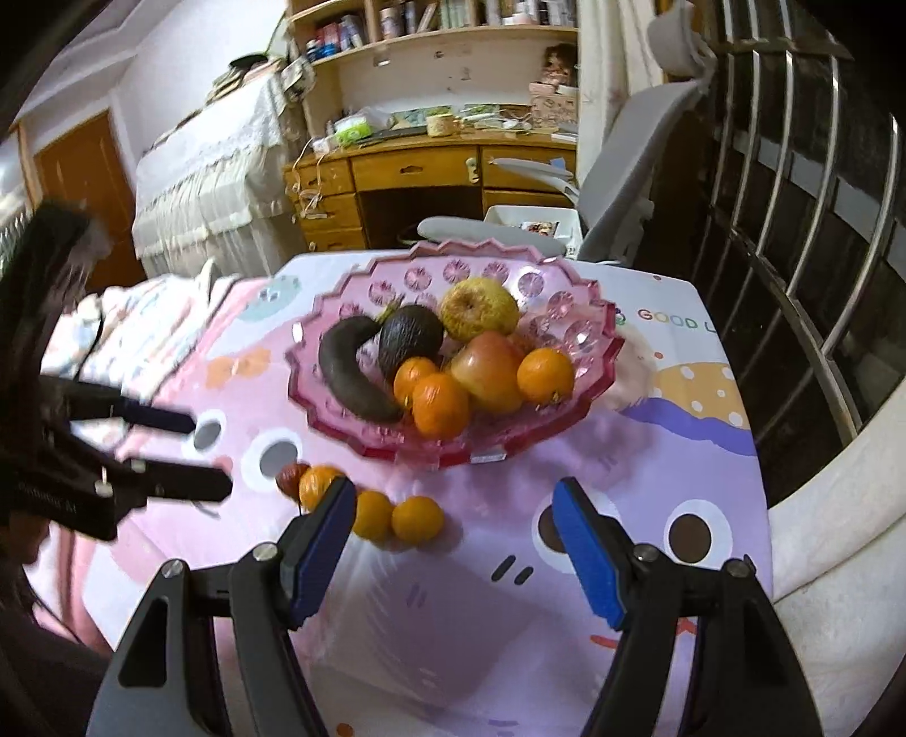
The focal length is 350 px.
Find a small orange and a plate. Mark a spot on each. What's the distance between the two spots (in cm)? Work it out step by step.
Small orange: at (545, 377), depth ≈ 22.0 cm
Plate: at (564, 310), depth ≈ 31.1 cm
Gap in the image plane ≈ 8.0 cm
Depth gap = 31.1 - 22.0 = 9.1 cm
Distance = √(gap in the image plane² + depth gap²) = √(8.0² + 9.1²) = 12.1 cm
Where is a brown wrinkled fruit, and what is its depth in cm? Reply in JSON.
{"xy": [287, 479], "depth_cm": 23.8}
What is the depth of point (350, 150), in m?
1.04
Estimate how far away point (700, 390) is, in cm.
28.5
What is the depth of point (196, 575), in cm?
6.4
